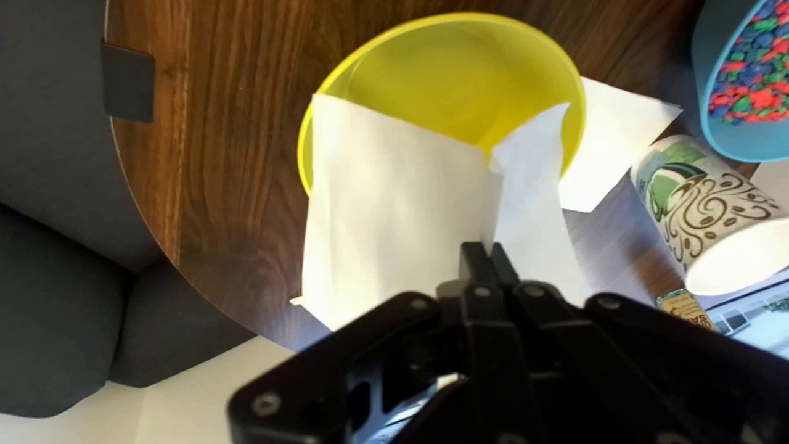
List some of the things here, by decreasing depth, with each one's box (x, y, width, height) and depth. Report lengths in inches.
dark gray sofa: [0, 0, 253, 417]; 48.4 in
yellow bowl: [297, 13, 288, 181]; 12.2 in
colorful pebble: [708, 0, 81, 125]; 12.2 in
patterned paper cup: [631, 136, 158, 159]; 12.0 in
blue bowl: [692, 0, 97, 162]; 10.5 in

